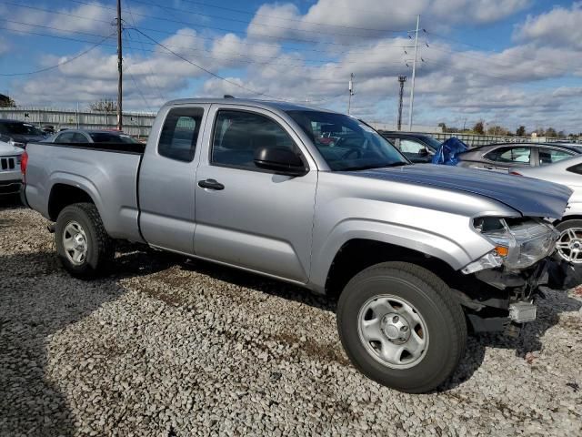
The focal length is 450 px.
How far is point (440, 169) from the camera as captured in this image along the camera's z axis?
3.66m

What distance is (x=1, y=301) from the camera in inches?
164

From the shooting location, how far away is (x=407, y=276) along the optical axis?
281 centimetres

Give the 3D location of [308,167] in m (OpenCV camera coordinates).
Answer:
(0.13, -0.37, 3.28)

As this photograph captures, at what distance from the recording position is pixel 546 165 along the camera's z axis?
6.30 meters

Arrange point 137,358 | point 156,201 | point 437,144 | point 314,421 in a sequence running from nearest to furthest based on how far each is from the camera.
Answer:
point 314,421 < point 137,358 < point 156,201 < point 437,144

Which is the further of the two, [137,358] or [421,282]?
[137,358]

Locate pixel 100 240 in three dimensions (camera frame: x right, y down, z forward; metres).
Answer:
(-1.90, 0.22, 4.54)

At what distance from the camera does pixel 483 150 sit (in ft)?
27.4

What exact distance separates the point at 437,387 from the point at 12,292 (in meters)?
3.93

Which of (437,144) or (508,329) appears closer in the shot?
(508,329)

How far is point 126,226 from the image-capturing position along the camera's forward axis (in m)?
4.32

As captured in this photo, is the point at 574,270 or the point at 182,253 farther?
the point at 182,253

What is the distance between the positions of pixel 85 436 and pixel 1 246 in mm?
4483

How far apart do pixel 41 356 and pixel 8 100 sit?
6154 cm

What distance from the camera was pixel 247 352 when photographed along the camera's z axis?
11.1 feet

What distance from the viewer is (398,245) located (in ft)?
9.25

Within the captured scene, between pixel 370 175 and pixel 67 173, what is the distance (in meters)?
3.24

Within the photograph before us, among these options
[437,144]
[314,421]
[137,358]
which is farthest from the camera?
[437,144]

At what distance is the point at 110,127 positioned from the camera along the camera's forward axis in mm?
31078

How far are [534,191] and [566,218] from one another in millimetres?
3162

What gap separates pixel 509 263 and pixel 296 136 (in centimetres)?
171

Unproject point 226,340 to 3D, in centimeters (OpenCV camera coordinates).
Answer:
(-50, 96, 356)
